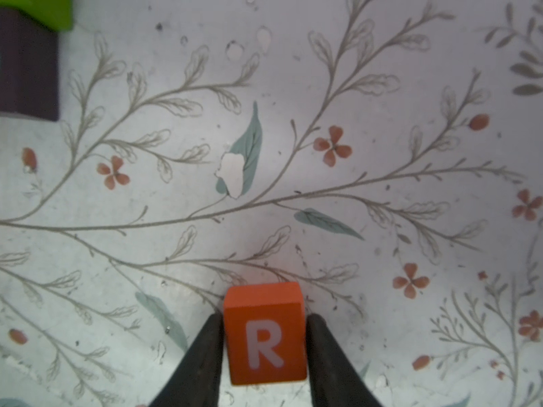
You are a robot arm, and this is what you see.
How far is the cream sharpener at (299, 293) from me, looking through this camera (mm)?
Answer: No cream sharpener in view, so I can't say.
